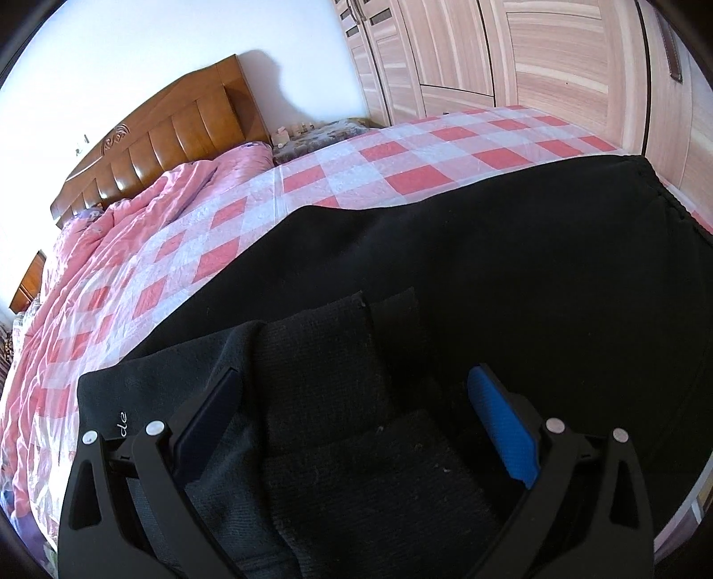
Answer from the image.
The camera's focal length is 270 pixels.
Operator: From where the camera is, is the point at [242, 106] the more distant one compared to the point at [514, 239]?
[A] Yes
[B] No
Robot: A
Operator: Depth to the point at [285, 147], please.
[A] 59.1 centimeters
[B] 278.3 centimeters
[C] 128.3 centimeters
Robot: C
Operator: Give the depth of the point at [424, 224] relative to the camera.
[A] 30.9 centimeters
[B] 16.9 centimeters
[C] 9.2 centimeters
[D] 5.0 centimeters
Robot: B
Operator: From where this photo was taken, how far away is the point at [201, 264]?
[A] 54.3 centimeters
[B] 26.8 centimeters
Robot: B
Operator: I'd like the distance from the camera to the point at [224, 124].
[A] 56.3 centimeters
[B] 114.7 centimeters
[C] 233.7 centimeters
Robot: B
